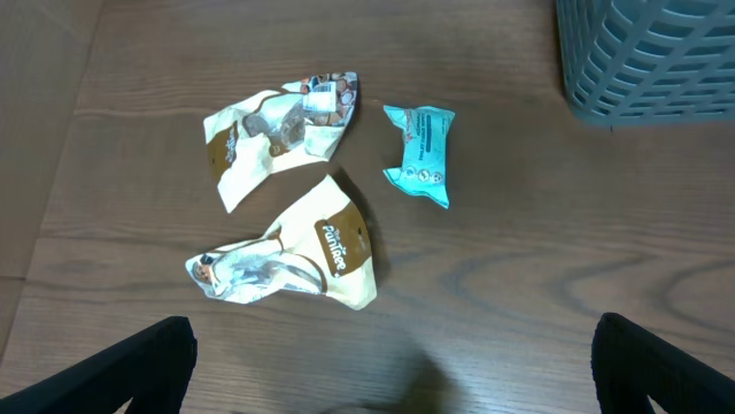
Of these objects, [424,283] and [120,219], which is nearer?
[424,283]

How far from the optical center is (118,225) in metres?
0.515

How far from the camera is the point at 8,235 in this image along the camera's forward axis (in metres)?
0.515

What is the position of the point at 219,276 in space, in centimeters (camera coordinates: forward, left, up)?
(42.7, 17.3, -7.9)

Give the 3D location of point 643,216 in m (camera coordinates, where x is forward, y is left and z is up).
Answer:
(0.393, -0.290, -0.010)

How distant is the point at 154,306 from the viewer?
1.561 ft

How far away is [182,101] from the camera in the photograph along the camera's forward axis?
0.547 meters

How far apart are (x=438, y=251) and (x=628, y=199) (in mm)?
212

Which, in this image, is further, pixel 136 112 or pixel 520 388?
pixel 136 112

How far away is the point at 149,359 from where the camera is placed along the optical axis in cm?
8.4

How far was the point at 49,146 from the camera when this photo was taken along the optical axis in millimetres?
555

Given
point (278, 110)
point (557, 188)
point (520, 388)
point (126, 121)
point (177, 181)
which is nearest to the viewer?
point (520, 388)

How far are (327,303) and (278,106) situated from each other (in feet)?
0.839

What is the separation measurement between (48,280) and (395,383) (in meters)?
0.499

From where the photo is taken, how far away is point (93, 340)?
0.481 metres

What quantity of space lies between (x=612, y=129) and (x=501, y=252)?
0.191 meters

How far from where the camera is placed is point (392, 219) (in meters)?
0.444

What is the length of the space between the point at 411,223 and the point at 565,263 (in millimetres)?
171

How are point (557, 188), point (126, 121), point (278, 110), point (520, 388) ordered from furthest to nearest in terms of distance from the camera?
1. point (126, 121)
2. point (278, 110)
3. point (557, 188)
4. point (520, 388)

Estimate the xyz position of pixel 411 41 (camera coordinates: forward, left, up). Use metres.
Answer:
(0.498, -0.055, 0.221)

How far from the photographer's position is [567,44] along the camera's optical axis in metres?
0.411

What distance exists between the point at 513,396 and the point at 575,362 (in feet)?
0.232
